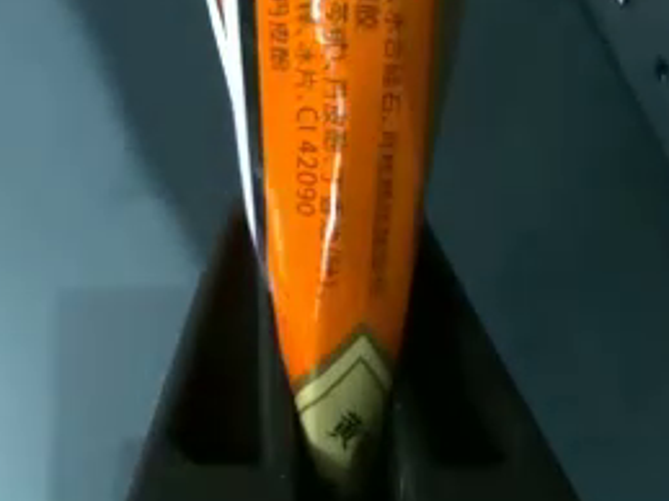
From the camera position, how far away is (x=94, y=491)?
0.660 feet

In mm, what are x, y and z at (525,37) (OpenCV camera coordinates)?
(57, -66, 271)

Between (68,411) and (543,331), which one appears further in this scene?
(543,331)

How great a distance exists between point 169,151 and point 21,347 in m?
0.065

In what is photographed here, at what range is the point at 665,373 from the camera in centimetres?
26.7

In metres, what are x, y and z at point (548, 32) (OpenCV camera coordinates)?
(0.065, -0.068, 0.274)

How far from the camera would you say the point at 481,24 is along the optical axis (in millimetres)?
268

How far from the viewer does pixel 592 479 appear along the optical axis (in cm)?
25.2

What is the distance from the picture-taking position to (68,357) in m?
0.205

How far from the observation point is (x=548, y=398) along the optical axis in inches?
9.89

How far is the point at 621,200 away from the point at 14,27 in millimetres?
185

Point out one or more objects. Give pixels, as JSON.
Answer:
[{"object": "orange box", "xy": [324, 60]}]

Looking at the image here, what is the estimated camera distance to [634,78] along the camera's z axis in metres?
0.274

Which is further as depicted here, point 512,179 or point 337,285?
point 512,179

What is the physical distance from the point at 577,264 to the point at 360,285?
178mm

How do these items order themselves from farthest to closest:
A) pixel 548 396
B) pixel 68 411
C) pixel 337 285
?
pixel 548 396, pixel 68 411, pixel 337 285

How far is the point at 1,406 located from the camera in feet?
0.649

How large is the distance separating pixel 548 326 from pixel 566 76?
78 millimetres
